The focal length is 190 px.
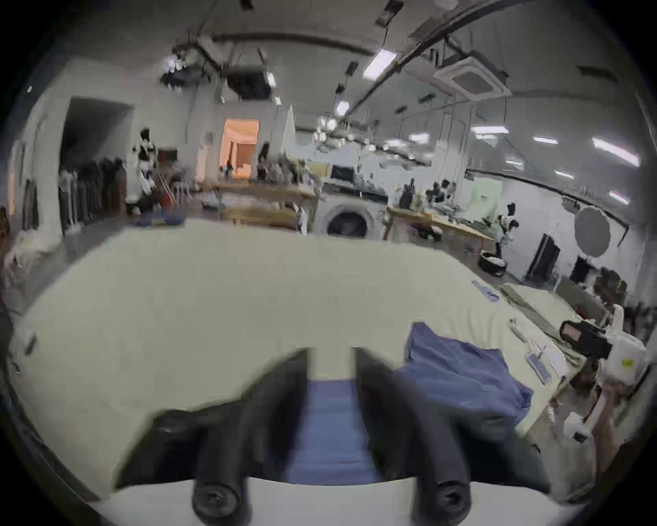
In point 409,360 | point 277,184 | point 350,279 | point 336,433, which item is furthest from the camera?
point 277,184

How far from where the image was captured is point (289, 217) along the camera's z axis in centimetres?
180.2

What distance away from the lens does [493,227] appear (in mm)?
3249

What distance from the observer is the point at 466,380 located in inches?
13.36

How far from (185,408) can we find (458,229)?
238.7 centimetres

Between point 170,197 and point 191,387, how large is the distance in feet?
15.003

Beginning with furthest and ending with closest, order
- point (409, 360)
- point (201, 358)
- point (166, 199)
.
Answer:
1. point (166, 199)
2. point (409, 360)
3. point (201, 358)

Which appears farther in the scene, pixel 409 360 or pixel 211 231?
pixel 211 231

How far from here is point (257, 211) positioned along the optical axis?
1814mm

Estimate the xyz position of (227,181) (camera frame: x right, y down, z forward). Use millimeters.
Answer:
(-862, -694, 1415)

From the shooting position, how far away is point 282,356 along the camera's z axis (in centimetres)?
34.5

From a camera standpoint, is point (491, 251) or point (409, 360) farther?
point (491, 251)

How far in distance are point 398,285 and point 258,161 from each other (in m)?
5.652

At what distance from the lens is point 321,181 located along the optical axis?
147.7cm

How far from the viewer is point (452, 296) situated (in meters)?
0.715

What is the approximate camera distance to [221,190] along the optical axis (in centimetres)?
141.1

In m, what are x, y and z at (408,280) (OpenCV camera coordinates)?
(0.334, 0.070, 0.771)

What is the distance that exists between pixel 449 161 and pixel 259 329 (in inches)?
299.49

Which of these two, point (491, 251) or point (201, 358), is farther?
point (491, 251)

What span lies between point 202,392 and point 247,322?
0.629 feet

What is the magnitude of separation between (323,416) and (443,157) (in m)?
7.642

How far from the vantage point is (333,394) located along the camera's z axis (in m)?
0.294

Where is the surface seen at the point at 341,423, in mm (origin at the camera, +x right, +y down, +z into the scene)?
(20, 258, 245)
